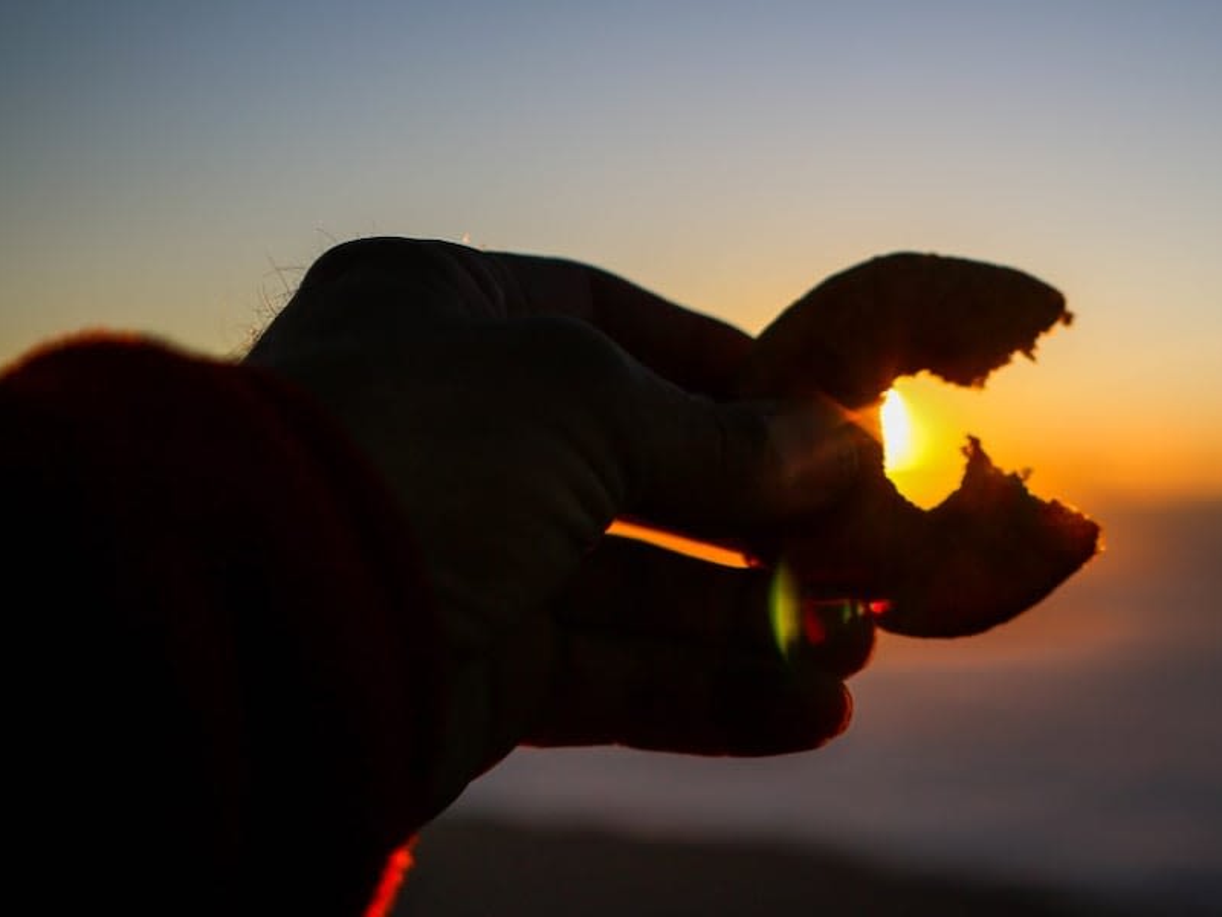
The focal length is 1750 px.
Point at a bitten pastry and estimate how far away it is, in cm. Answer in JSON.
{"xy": [989, 503], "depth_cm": 28.3}
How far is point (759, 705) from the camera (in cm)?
29.4
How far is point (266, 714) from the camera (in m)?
0.178
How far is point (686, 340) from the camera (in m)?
0.303
